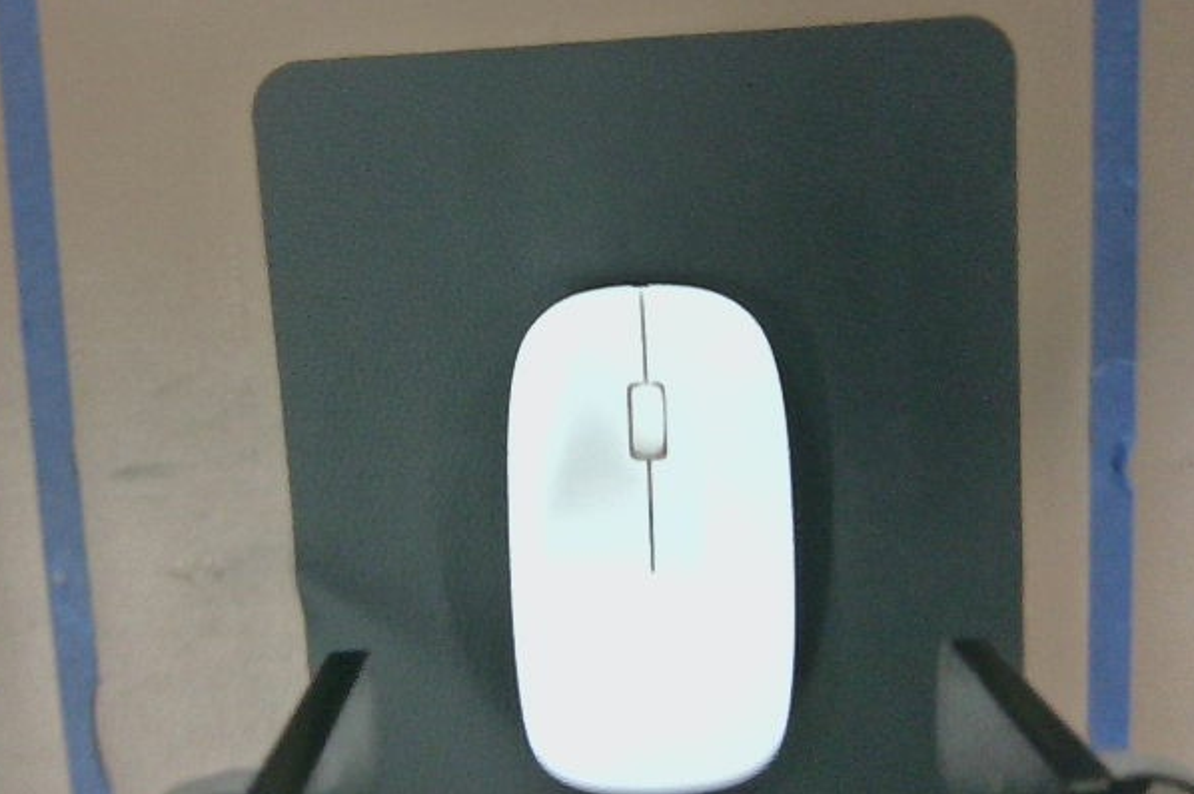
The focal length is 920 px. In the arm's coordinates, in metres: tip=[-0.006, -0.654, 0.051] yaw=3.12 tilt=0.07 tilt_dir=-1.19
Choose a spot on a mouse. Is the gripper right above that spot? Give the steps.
Mouse: pixel (651, 551)
Going straight down, the gripper lands at: (647, 615)
Gap right in the picture ≈ 0.001 m
Gap up in the picture ≈ 0.014 m
Picture right, in the arm's axes = (cos(yaw), sin(yaw)) = (cos(3.12), sin(3.12)) = (-1.000, 0.022)
Picture up, in the arm's axes = (-sin(yaw), cos(yaw)) = (-0.022, -1.000)
Move = gap right · picture right + gap up · picture up = 0.001 · (-1.000, 0.022) + 0.014 · (-0.022, -1.000) = (-0.001, -0.014) m
Goal = tip + move = (-0.006, -0.654) + (-0.001, -0.014) = (-0.007, -0.668) m
Length of the move = √((-0.001)² + (-0.014)²) = 0.014 m
Lined up (within 0.02 m)? 0.014 < 0.02, so yes
